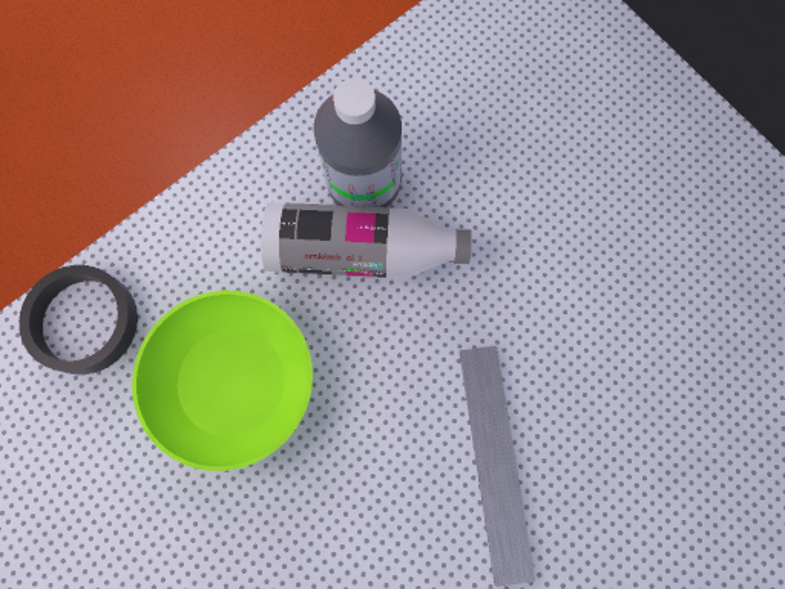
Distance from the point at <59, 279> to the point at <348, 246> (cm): 25.9
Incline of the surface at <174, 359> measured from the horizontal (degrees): 39
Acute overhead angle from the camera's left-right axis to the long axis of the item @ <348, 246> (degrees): 3
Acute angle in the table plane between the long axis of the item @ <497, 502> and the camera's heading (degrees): 6
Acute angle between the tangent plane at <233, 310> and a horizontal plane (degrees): 48
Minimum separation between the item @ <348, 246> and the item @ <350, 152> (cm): 0.5
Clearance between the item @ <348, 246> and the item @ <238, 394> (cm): 2.5
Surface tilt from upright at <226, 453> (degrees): 42
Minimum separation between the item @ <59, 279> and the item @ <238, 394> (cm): 2.7
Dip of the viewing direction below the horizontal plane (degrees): 77
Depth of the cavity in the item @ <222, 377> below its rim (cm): 3.1
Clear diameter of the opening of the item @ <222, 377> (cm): 14.1
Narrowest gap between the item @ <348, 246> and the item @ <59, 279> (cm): 12.2
